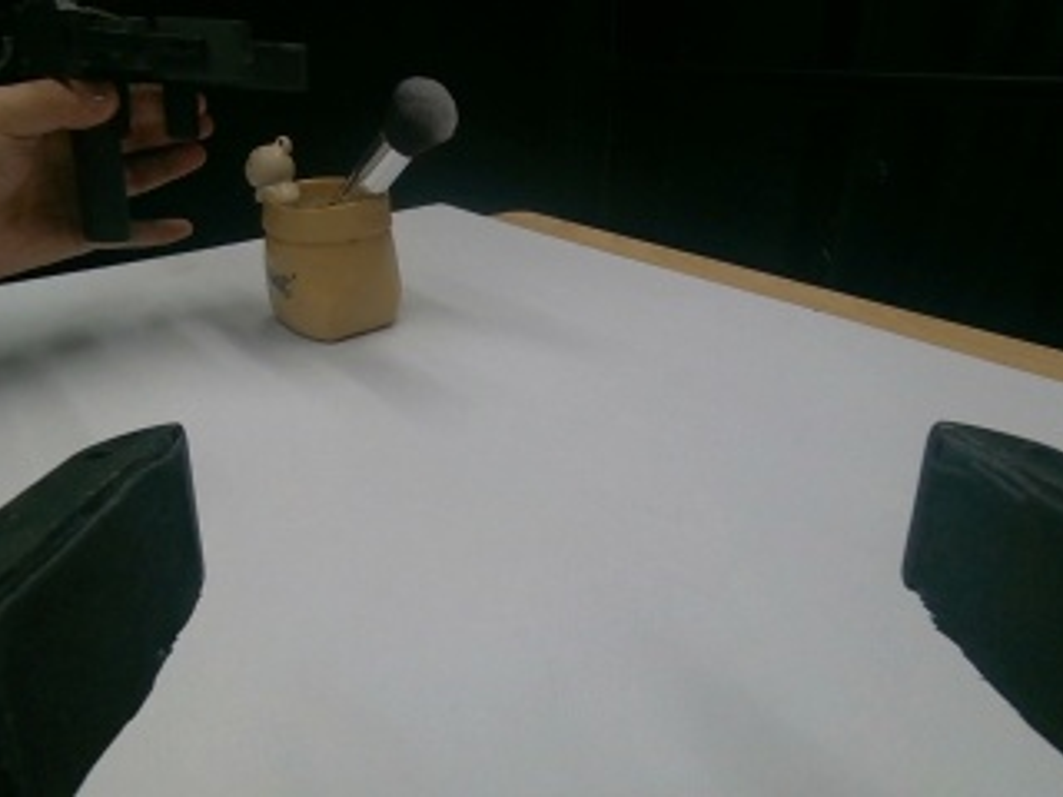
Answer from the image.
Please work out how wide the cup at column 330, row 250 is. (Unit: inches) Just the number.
2.8

